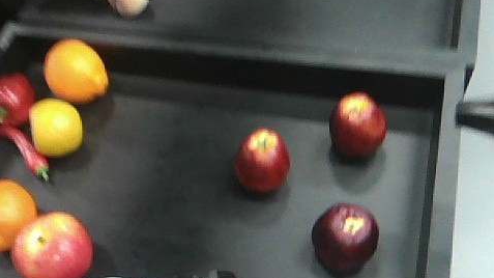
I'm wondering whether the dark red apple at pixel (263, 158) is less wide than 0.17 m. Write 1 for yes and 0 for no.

1

